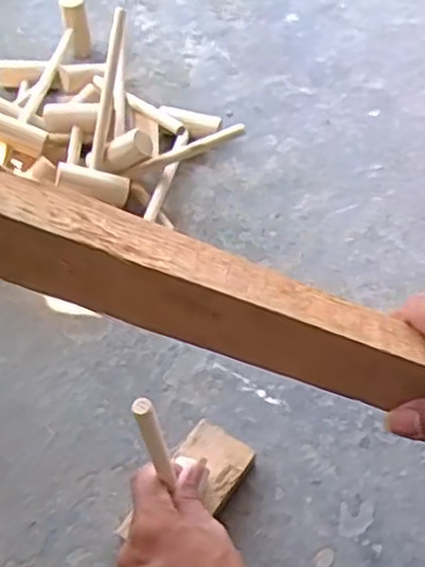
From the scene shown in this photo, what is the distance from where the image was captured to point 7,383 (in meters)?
0.664

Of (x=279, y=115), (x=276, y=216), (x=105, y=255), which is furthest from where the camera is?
(x=279, y=115)

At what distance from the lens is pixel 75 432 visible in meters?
0.632

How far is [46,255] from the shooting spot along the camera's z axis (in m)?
0.315

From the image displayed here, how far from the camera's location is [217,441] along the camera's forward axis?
1.947ft

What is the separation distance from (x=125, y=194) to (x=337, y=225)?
0.742 feet

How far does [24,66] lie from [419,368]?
67.5 cm

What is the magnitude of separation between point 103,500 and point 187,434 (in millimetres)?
91

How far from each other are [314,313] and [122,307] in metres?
0.090

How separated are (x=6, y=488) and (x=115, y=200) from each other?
0.973 ft

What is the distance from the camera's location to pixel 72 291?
326mm

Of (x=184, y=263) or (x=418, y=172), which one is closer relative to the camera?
(x=184, y=263)

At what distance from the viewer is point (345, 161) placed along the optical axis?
79.5 cm

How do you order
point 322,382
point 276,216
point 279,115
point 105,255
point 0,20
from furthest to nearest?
1. point 0,20
2. point 279,115
3. point 276,216
4. point 322,382
5. point 105,255

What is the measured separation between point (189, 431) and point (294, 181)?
31.7 centimetres

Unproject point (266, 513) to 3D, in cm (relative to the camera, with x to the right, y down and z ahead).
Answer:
(4.6, 19.6, 58.5)

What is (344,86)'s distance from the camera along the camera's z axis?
2.823ft

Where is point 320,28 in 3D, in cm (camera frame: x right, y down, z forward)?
(14.0, -33.0, 91.5)

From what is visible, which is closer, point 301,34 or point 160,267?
point 160,267

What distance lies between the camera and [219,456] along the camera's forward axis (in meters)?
0.583

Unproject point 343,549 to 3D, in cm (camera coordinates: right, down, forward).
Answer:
(11.0, 22.3, 57.1)

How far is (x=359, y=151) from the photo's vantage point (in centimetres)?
80.1
